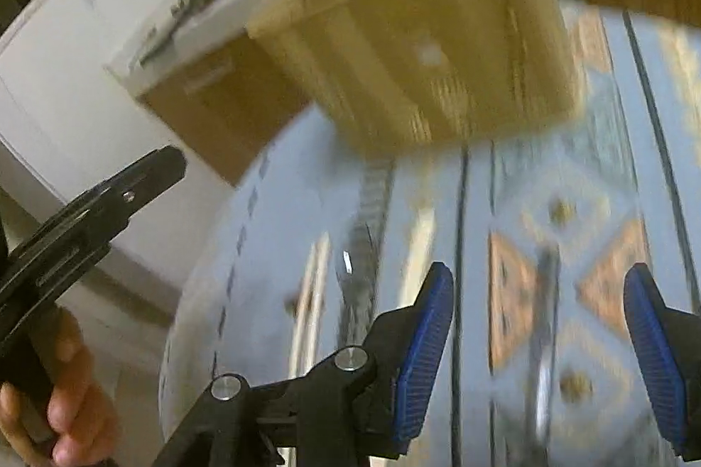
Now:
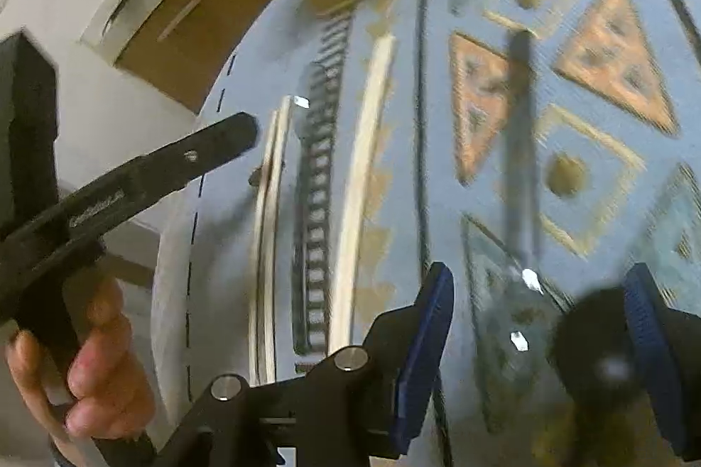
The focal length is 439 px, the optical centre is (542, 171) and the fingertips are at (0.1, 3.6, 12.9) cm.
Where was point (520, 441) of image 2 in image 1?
out of view
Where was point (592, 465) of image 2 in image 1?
out of view
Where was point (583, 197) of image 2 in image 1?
[585, 408]
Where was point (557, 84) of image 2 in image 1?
[576, 308]
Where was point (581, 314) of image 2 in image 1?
out of view
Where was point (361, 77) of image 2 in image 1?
[403, 247]
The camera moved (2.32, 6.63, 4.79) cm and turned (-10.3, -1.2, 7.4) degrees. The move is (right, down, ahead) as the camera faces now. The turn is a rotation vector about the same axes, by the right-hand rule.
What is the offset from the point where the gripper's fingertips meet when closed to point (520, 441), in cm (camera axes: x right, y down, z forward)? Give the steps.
Match in image 1: out of view, so can't triangulate
Estimated depth ~ 13.7 cm
Right of the camera ~ -0.8 cm
Down from the camera ~ 9.8 cm
From the fingertips = (right, down, depth) - fingertips = (-0.8, 9.8, 13.7) - (0.1, 3.6, 12.9) = (-0.9, 6.2, 0.8) cm
Between the fingers? no
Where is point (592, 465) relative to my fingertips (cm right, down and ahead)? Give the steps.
Match in image 1: out of view, so can't triangulate
Estimated depth ~ 12.5 cm
Right of the camera ~ 1.7 cm
Down from the camera ~ 10.1 cm
From the fingertips = (right, down, depth) - fingertips = (1.7, 10.1, 12.5) - (0.1, 3.6, 12.9) = (1.6, 6.5, -0.4) cm
Between the fingers? no
